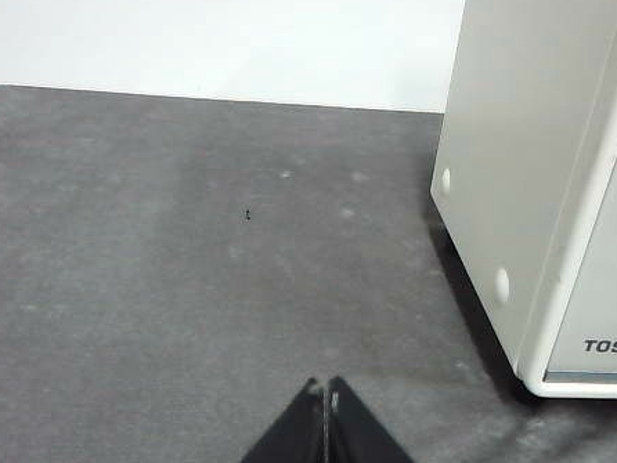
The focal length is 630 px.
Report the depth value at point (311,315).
36.6 cm

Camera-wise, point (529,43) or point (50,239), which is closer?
point (529,43)

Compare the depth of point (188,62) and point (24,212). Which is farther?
point (188,62)

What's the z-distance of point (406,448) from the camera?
28.2 cm

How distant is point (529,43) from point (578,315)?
12.4 cm

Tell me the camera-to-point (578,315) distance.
26.1 cm

